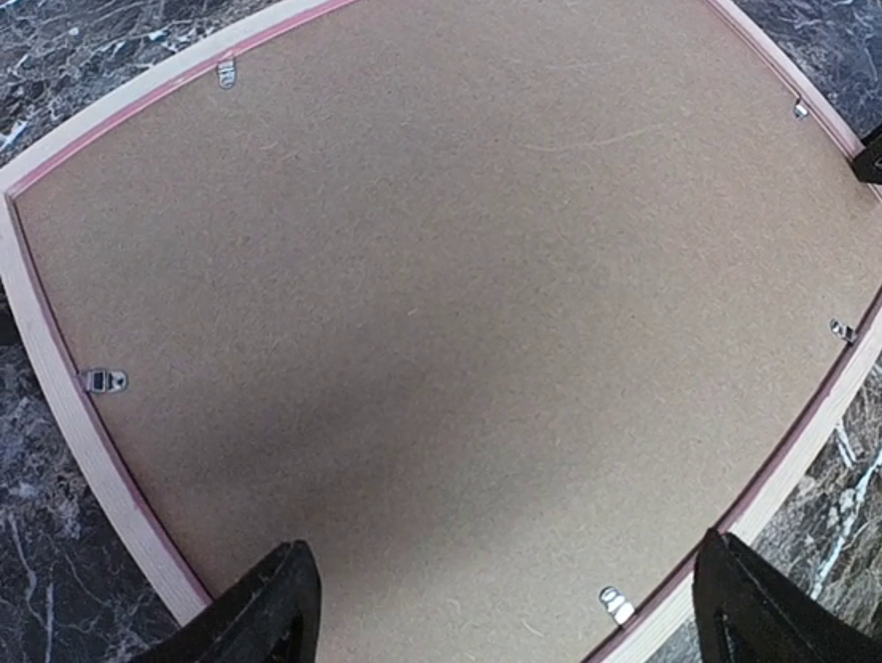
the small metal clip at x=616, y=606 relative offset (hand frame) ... Right: 4 cm, down: 10 cm and forward: 5 cm
